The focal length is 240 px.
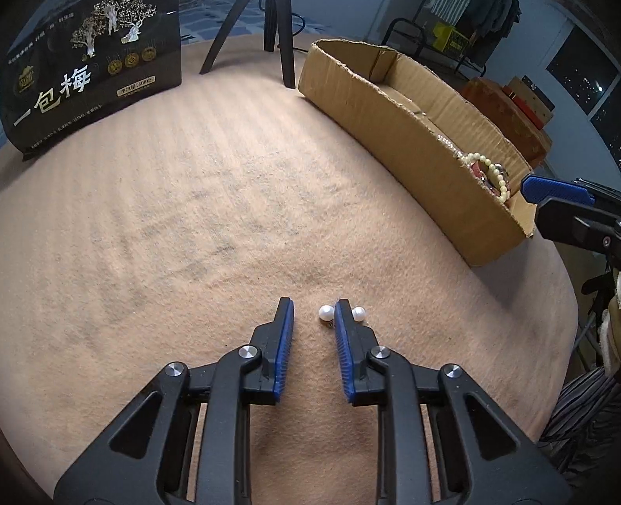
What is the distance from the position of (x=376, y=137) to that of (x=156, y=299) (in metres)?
0.199

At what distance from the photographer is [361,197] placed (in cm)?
17.7

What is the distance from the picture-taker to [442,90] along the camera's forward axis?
0.230 metres

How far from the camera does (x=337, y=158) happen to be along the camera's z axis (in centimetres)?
18.9

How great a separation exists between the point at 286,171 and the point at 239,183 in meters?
0.036

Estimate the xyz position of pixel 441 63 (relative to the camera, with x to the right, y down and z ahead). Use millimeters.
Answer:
(1461, -2077, 1754)

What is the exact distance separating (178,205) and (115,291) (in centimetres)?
7.0

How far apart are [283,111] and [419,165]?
138 millimetres

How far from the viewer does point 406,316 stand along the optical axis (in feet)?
0.476

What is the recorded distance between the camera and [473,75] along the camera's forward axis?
6.093 ft

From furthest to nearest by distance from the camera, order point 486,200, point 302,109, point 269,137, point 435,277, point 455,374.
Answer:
1. point 302,109
2. point 269,137
3. point 435,277
4. point 486,200
5. point 455,374

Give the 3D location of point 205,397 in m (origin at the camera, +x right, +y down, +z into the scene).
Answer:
(-0.035, 0.049, 0.064)

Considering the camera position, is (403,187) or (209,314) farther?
(403,187)

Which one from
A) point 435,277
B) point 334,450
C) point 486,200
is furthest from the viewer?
point 435,277

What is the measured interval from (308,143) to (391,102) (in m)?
0.078

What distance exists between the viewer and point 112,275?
111 mm

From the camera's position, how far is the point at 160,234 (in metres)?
0.131

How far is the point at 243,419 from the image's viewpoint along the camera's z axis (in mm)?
53

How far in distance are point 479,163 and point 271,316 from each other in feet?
0.892

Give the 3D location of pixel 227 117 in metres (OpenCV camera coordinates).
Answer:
(-0.077, -0.123, 0.187)

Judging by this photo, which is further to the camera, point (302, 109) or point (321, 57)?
point (302, 109)

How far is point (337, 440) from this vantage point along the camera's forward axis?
104 mm

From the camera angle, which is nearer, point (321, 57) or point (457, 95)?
point (321, 57)
